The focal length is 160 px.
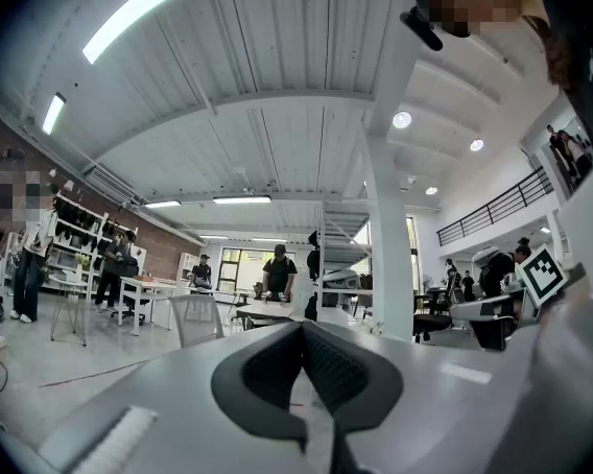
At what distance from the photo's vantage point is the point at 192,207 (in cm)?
411.2

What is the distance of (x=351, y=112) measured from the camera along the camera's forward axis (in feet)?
5.12

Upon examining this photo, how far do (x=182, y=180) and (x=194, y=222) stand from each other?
2.67 metres

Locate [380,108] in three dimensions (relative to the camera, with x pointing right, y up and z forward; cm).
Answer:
(86.0, 136.1, 126.6)

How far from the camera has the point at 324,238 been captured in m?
1.41

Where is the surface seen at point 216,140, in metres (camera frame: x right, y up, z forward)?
(-1.206, 1.470, 2.050)

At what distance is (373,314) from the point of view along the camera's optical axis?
111.1 cm

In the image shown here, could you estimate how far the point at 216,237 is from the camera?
17.476ft

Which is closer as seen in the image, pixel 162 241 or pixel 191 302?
pixel 191 302

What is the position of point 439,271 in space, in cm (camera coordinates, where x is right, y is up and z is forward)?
(674.6, -158.9, 577.1)

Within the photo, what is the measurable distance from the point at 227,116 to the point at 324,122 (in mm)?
1253

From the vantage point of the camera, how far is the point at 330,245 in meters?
1.52

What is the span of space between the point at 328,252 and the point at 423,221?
308.04 inches

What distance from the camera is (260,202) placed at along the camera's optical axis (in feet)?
9.77

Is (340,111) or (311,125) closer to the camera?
(340,111)

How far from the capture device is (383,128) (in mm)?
1471

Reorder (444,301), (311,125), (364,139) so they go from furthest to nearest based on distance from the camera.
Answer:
1. (444,301)
2. (311,125)
3. (364,139)

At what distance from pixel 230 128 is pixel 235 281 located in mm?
4749

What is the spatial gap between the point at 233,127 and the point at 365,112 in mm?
1722

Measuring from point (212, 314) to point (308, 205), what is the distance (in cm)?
319.3

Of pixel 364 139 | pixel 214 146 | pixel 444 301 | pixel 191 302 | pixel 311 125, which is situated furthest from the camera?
pixel 444 301

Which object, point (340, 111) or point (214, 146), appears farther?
point (214, 146)

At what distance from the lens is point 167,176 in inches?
108.77
